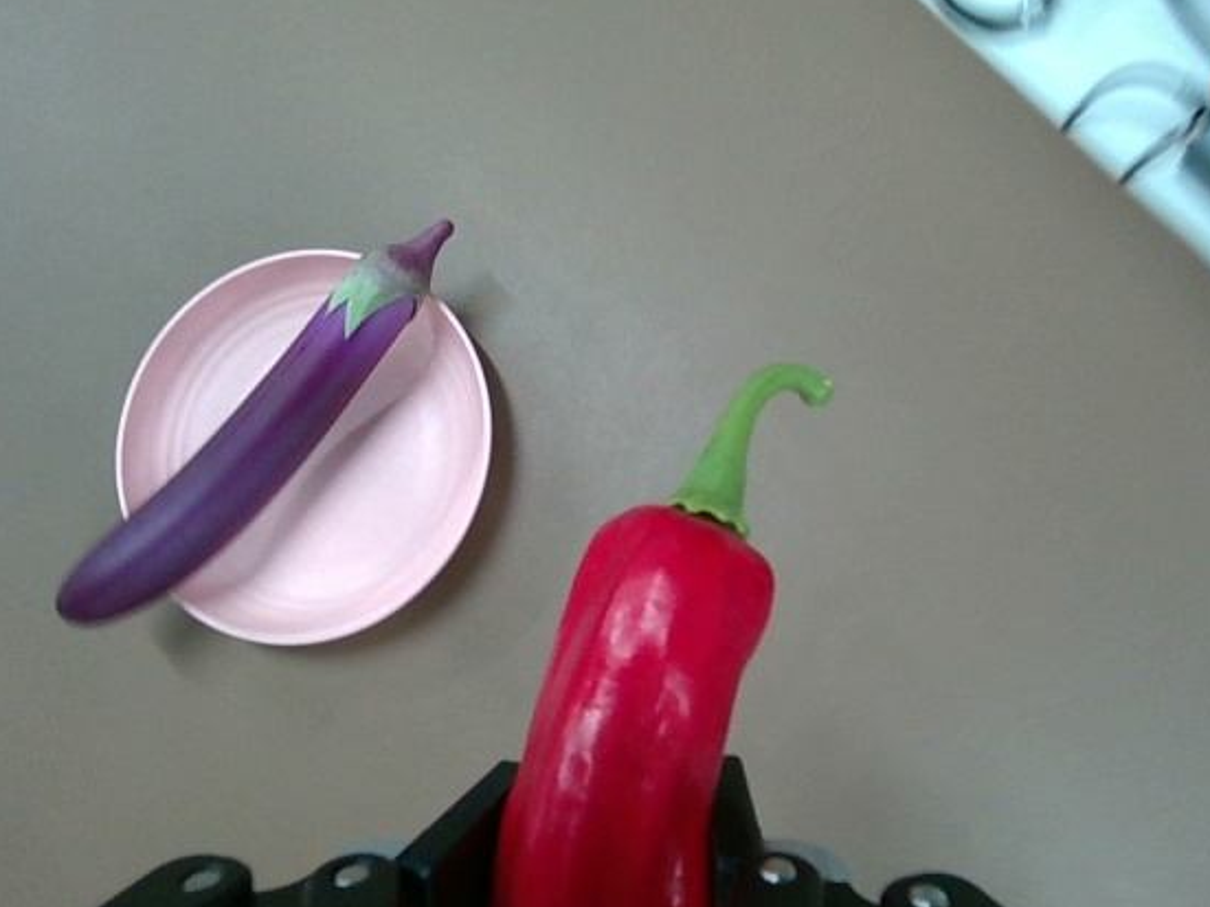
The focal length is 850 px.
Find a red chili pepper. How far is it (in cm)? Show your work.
Location: (633, 747)
Edge pixels: (545, 675), (729, 716)
Span in the image = √((729 − 545)² + (716 − 675)²) = 189 px
Actual span ≈ 3.0 cm
Depth = focal length × actual span ÷ span in the image = 850 × 3.0 ÷ 189 = 13.5 cm
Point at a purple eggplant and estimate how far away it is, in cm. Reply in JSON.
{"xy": [244, 468], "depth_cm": 38.6}
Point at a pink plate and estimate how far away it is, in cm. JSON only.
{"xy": [376, 558], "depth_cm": 42.3}
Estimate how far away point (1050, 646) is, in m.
0.388
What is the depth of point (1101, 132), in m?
0.431
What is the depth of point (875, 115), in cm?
43.0
